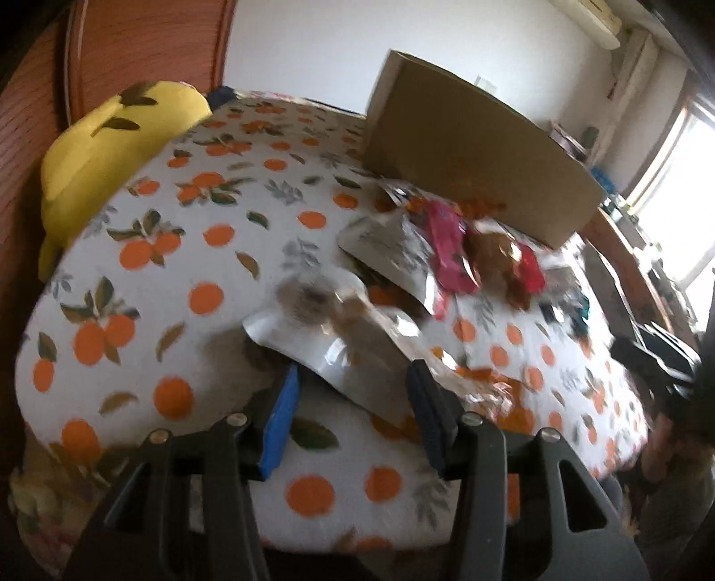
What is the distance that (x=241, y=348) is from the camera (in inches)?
4.84

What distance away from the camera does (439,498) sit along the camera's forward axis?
10.5cm

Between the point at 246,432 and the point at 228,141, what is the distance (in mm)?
269

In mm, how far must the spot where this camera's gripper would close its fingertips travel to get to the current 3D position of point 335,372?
12

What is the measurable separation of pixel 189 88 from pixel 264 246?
18.97 inches

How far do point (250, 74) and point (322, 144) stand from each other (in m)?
1.96

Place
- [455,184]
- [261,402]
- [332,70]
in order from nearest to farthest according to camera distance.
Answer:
[261,402], [455,184], [332,70]

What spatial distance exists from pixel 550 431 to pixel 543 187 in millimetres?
281

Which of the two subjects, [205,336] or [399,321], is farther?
[399,321]

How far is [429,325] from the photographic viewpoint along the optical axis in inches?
6.54

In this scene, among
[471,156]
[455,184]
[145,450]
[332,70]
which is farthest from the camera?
[332,70]

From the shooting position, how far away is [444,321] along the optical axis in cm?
17.2

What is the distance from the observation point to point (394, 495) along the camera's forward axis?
0.10 meters

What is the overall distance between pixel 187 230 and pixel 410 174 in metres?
0.21

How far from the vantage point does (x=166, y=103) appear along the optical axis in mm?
303

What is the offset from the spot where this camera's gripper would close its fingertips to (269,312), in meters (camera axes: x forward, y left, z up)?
(0.001, 0.042, 0.027)

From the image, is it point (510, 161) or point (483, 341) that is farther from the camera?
point (510, 161)

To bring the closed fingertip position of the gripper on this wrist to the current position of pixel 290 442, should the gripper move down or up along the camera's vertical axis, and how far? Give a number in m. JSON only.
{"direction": "down", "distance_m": 0.029}

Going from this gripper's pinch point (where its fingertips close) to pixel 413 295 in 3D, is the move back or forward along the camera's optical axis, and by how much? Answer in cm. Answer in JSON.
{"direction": "forward", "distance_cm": 3.0}

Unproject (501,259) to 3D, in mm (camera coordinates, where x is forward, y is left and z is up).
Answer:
(187, -111, 28)

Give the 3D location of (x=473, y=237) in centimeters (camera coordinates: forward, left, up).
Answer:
(19.5, -9.2, 4.6)

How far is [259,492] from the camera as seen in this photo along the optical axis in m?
0.09

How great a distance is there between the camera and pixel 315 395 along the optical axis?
0.12 m

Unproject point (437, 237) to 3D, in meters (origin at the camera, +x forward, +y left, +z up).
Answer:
(0.183, -0.057, 0.041)

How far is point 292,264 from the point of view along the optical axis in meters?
0.16

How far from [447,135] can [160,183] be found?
25.2cm

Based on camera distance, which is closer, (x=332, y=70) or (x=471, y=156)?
(x=471, y=156)
